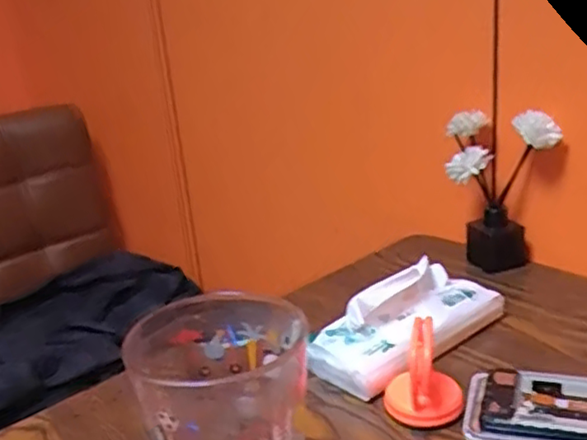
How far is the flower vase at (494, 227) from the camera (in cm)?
67.4
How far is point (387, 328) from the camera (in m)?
0.515
